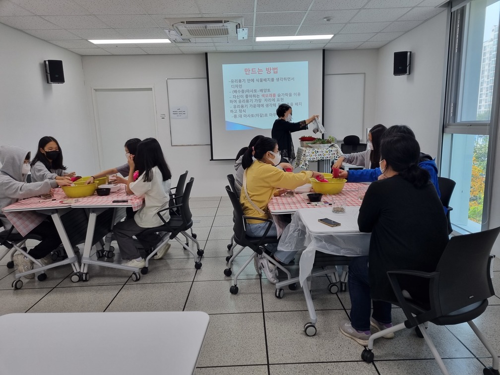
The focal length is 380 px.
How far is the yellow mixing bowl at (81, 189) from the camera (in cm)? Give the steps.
Edge pixels: (61, 188), (97, 187)
Physical span ~ 35.2 cm
Span in pixels = sqrt((97 - 61)**2 + (188 - 187)**2) = 36 px
Depth = focal length * physical span / span in pixels = 380 * 35.2 / 36 = 371.6 cm
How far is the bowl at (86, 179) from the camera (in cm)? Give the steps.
Edge pixels: (74, 181), (107, 181)
Physical span ~ 36.5 cm
Span in pixels = 107 - 74 = 33 px
Depth = focal length * physical span / span in pixels = 380 * 36.5 / 33 = 420.3 cm
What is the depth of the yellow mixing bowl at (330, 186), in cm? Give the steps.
Edge pixels: (310, 183), (345, 184)
Physical span ~ 31.6 cm
Span in pixels = sqrt((345 - 310)**2 + (184 - 183)**2) = 35 px
Depth = focal length * physical span / span in pixels = 380 * 31.6 / 35 = 343.1 cm
